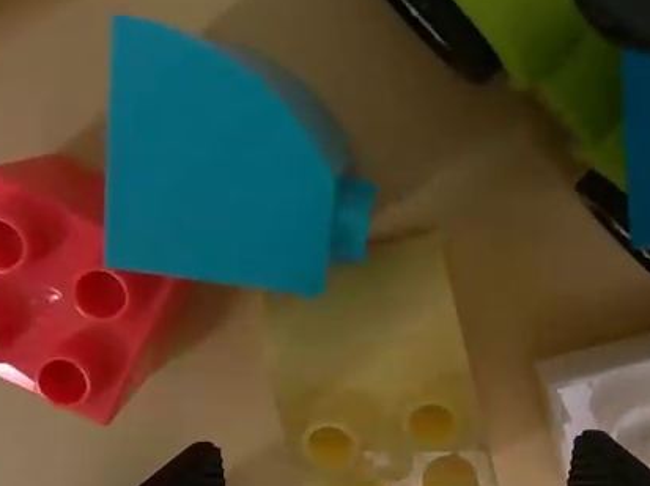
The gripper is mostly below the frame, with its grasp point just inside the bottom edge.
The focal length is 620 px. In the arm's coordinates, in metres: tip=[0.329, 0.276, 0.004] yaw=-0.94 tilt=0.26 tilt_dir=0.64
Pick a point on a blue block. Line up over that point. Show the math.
Blue block: at (235, 187)
Spot straight below the gripper: (397, 445)
Error right in the picture ≈ -0.021 m
Error up in the picture ≈ 0.045 m
Picture right, in the arm's axes = (cos(yaw), sin(yaw)) = (cos(-0.94), sin(-0.94)) = (0.590, -0.808)
Picture up, in the arm's axes = (-sin(yaw), cos(yaw)) = (0.808, 0.590)
Move = error right * picture right + error up * picture up = -0.021 * (0.590, -0.808) + 0.045 * (0.808, 0.590) = (0.024, 0.044) m
Goal = tip + move = (0.329, 0.276) + (0.024, 0.044) = (0.353, 0.320) m
Length of the move = sqrt(0.024^2 + 0.044^2) = 0.050 m
Already lined up (within 0.02 m)? 0.050 >= 0.02, so no
